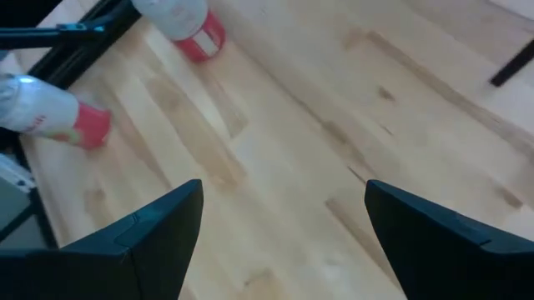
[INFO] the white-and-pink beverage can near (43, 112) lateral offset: 10.5 inches left
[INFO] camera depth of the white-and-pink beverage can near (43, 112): 12.2 inches
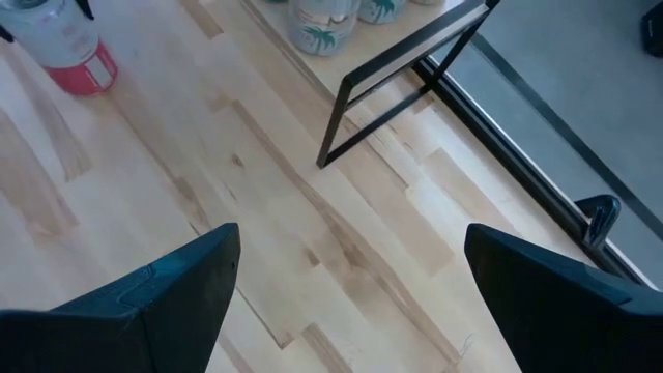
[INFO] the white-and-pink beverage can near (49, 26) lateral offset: 10.7 inches left
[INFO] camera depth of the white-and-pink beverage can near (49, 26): 12.3 inches
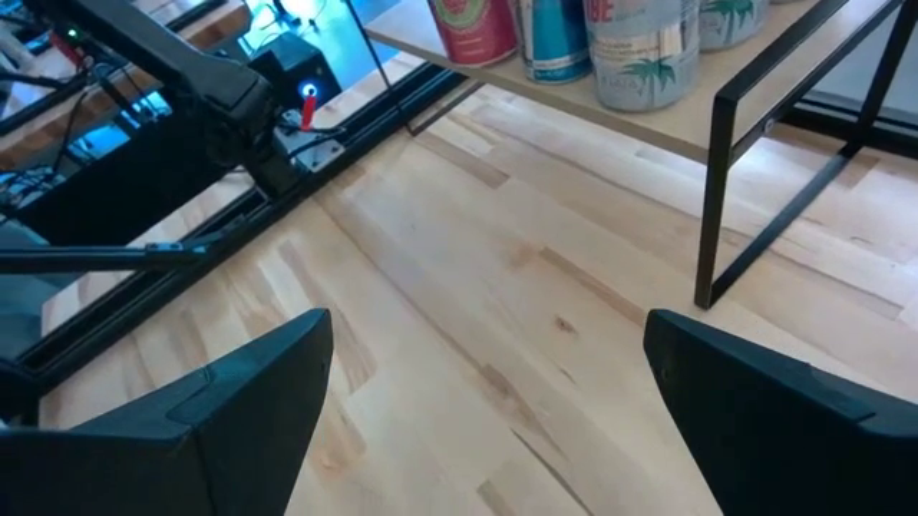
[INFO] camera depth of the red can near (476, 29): 13.4 inches
